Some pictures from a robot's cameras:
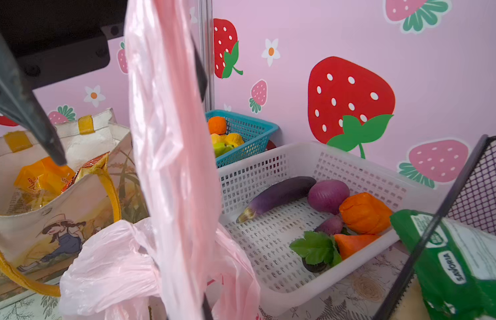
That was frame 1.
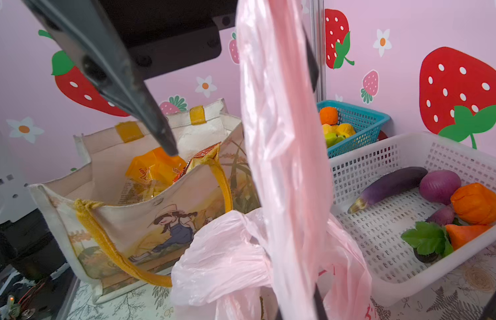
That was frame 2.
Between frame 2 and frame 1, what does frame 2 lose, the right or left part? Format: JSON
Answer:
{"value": "right"}
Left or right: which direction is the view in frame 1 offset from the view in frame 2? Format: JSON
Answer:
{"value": "right"}
